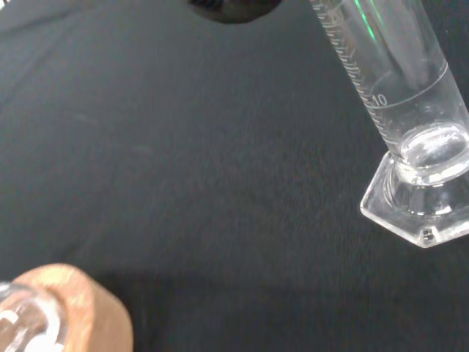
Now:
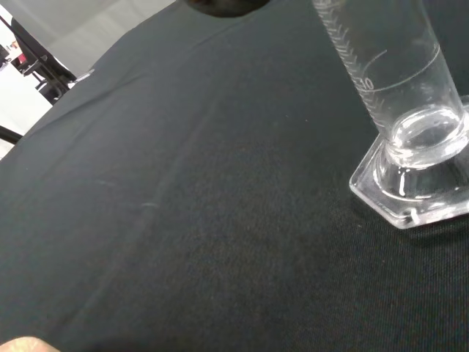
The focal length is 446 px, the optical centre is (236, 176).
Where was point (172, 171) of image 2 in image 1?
[161, 119]
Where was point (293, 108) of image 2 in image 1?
[280, 80]
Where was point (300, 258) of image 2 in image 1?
[292, 217]
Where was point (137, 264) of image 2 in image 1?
[138, 204]
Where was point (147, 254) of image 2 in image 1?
[147, 197]
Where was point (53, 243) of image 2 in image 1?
[37, 171]
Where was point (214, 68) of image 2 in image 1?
[192, 13]
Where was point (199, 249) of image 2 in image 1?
[199, 199]
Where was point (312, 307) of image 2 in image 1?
[303, 256]
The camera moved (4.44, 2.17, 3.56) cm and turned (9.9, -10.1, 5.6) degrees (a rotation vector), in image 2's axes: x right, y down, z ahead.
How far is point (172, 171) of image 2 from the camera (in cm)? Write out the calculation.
In image 1: (161, 119)
Lens distortion: small
Corrected for the turn = (161, 119) rotated by (-9.9, 10.1, -5.6) degrees = (239, 200)
Shift in x = 239 − 172 = 67 px
Pixels from centre = 239 − 236 = 3 px
Depth = (focal length × move right − pixels from centre × move ahead) ÷ shift = (446 × 4.44 − 3 × 3.56) ÷ 67 = (1980.24 − 10.68) ÷ 67 = 1969.56 ÷ 67 = 29.4 cm
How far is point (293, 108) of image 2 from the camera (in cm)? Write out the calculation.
In image 1: (280, 80)
Lens distortion: small
Corrected for the turn = (280, 80) rotated by (-9.9, 10.1, -5.6) degrees = (354, 149)
Shift in x = 354 − 293 = 61 px
Pixels from centre = 354 − 236 = 118 px
Depth = (focal length × move right − pixels from centre × move ahead) ÷ shift = (446 × 4.44 − 118 × 3.56) ÷ 61 = (1980.24 − 420.08) ÷ 61 = 1560.16 ÷ 61 = 25.6 cm
